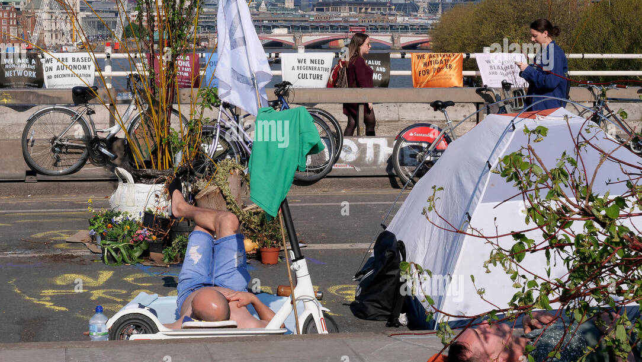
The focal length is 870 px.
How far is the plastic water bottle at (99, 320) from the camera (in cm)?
613.7
